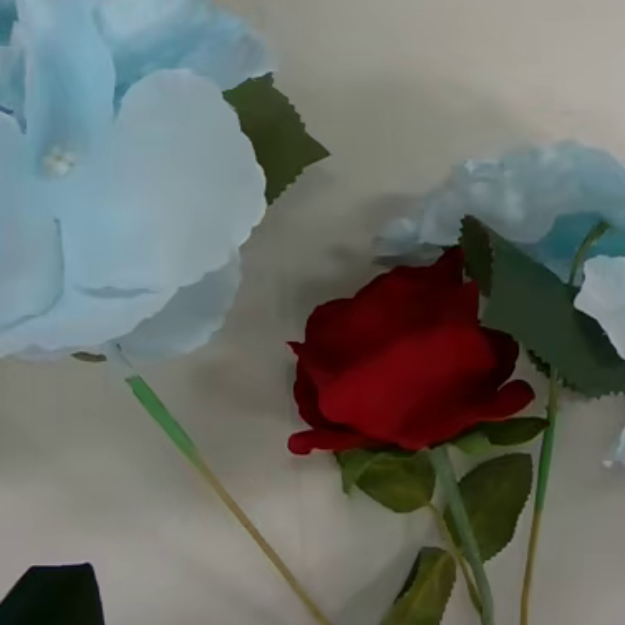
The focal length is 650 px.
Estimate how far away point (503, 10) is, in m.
0.33
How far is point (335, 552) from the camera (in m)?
0.27
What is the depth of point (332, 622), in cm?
26.2
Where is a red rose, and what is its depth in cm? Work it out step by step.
Location: (406, 355)
Endpoints: (362, 289), (422, 449)
Apparent size = √((422 − 362)² + (449 − 289)²) = 171 px
True size ≈ 5.9 cm
Depth = focal length × true size / apparent size = 650 × 5.9 / 171 = 22.4 cm
